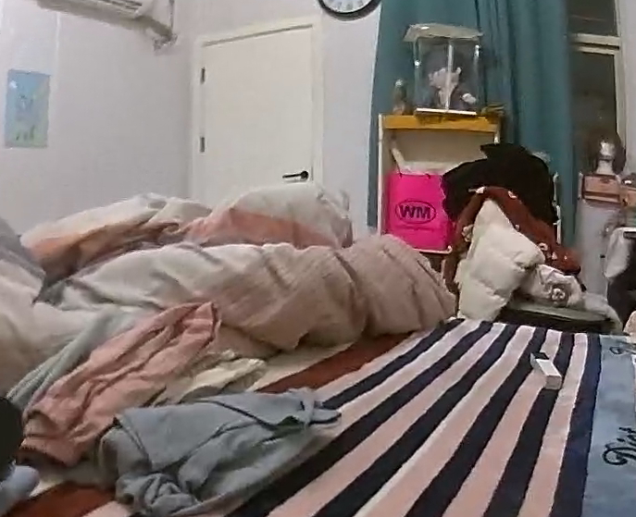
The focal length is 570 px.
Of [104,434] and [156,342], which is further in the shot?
[156,342]

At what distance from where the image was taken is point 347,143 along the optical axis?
11.226ft

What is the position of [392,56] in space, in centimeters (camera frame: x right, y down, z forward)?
(42.4, -118.6, 313.8)

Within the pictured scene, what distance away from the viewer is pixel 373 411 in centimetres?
76.3

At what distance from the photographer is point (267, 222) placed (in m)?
1.092

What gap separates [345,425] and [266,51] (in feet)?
10.912

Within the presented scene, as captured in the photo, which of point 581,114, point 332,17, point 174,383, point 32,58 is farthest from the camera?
point 332,17

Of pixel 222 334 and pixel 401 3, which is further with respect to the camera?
pixel 401 3

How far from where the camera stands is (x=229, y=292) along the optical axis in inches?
36.46

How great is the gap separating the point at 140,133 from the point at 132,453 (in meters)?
3.268

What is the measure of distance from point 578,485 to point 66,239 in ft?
2.783

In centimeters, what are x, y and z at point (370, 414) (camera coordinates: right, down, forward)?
(7.2, 20.9, 74.4)

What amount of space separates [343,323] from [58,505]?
68.3cm

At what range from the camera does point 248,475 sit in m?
0.493

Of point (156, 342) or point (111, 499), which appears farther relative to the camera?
point (156, 342)

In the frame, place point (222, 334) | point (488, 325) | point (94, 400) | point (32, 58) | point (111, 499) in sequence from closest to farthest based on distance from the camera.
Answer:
point (111, 499), point (94, 400), point (222, 334), point (488, 325), point (32, 58)

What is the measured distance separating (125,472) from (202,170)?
139.69 inches

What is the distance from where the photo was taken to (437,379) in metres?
0.920

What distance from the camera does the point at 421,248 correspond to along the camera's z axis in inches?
115.57

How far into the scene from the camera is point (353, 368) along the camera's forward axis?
0.969m

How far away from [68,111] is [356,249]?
2430 millimetres

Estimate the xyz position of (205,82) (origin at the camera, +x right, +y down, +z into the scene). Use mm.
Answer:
(-746, -1257, 3803)

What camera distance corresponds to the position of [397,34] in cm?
312.5
